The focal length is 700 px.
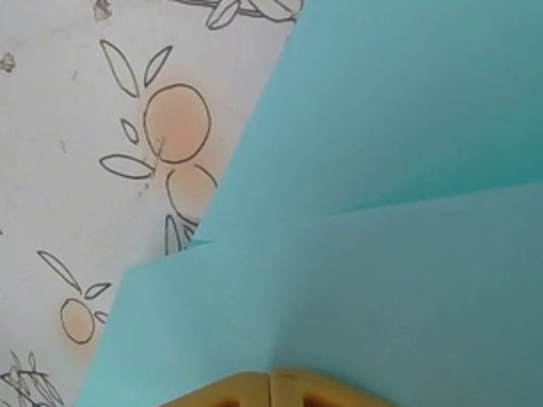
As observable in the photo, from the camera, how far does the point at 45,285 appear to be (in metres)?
0.123

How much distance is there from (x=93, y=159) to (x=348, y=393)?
0.053 meters

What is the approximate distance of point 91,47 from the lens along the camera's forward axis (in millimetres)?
105

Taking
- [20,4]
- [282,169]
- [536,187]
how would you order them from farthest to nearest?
1. [20,4]
2. [282,169]
3. [536,187]

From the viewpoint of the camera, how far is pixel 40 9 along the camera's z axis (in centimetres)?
11.0

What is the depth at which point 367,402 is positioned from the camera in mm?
83

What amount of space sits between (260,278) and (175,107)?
2.7cm

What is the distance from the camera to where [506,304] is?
71 mm

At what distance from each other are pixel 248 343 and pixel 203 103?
32 mm

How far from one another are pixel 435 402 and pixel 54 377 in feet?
0.246

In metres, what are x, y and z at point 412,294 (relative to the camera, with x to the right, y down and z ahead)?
(0.015, 0.010, 0.077)

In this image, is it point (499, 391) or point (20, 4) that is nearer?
point (499, 391)

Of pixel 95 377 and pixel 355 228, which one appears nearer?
pixel 355 228

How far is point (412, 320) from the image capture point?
0.255ft

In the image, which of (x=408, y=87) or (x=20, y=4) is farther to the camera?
(x=20, y=4)

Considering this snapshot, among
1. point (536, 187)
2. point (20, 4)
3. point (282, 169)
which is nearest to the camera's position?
point (536, 187)

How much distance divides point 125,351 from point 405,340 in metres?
0.050

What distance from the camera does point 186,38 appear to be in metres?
0.094

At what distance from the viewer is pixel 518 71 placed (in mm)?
68

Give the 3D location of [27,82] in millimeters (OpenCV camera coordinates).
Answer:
(-41, -20, 115)

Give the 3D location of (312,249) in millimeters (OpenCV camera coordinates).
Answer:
(5, 5, 85)

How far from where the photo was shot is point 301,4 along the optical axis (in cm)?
8.2

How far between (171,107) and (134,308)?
32 mm
